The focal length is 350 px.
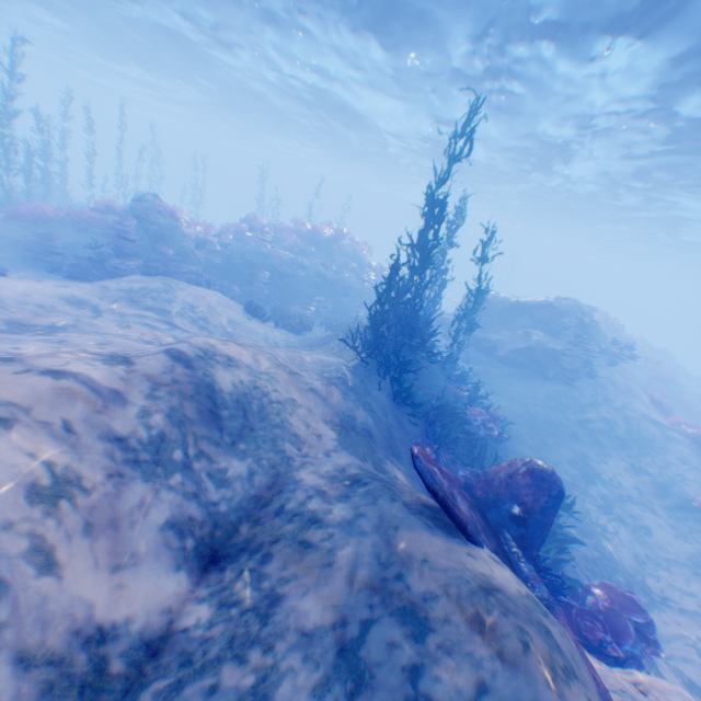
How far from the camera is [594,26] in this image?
11.0m

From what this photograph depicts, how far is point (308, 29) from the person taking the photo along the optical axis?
645 inches

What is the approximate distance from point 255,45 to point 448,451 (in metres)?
24.1

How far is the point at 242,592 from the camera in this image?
3.34 metres

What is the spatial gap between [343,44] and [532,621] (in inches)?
865

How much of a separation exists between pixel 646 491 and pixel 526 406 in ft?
15.4

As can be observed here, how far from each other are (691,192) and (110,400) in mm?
31203

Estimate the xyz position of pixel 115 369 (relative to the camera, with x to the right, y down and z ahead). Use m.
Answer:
(-2.81, 0.23, 4.20)

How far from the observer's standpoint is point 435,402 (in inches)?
412

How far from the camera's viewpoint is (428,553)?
3668mm

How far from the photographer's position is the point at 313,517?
13.4ft

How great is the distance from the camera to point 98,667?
101 inches

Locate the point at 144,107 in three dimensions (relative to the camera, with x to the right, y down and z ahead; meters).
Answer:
(-32.84, -38.59, 55.75)

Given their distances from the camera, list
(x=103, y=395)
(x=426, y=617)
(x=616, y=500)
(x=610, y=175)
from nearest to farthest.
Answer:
(x=426, y=617) → (x=103, y=395) → (x=616, y=500) → (x=610, y=175)

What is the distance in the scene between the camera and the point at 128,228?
43.8 feet

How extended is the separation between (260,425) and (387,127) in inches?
1155

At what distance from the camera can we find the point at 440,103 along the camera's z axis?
65.6 feet

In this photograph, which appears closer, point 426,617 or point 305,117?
point 426,617

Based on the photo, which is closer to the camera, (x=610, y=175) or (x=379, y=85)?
(x=379, y=85)

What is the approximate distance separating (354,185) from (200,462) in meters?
76.6

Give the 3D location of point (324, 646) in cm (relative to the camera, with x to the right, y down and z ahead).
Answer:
(-21, 241, 286)

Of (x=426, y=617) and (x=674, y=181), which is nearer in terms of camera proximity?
(x=426, y=617)

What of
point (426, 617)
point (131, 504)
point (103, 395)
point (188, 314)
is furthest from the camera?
point (188, 314)
